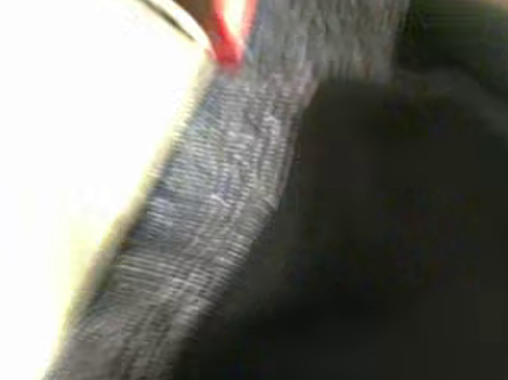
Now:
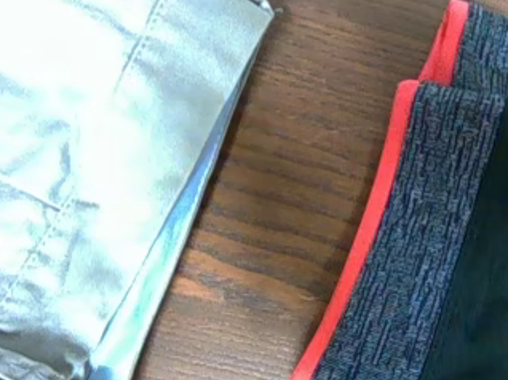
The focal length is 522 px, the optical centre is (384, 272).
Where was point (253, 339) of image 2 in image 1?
out of view
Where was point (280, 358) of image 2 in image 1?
out of view
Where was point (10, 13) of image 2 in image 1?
out of view
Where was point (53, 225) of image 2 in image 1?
out of view
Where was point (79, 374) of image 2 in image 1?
out of view
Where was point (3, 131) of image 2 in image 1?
out of view
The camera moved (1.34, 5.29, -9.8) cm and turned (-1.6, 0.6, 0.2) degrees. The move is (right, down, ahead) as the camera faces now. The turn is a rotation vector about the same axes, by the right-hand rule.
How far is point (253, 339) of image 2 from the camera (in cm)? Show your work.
In image 1: out of view, so can't triangulate
Depth ~ 22.2 cm
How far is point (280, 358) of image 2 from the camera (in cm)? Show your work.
In image 1: out of view, so can't triangulate
Depth ~ 22.3 cm
